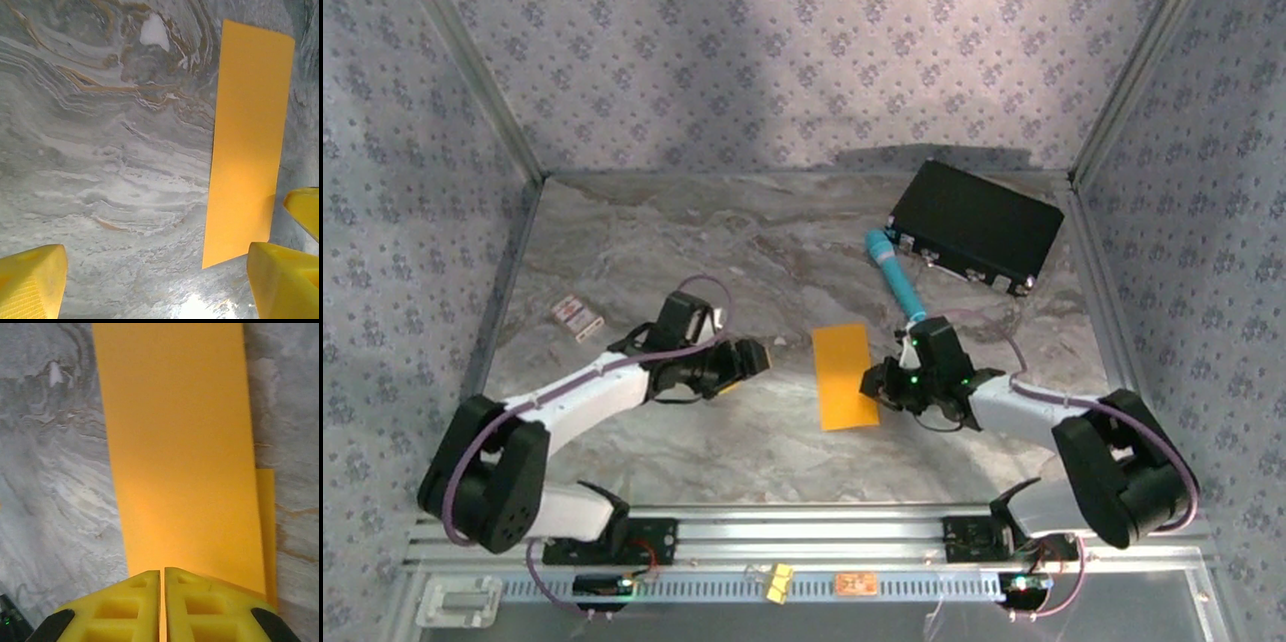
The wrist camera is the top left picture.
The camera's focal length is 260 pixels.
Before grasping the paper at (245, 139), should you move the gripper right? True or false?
True.
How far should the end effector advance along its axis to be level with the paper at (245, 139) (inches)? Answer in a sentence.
The forward distance from the fingertips along the approach axis to the paper at (245, 139) is 5.6 inches.
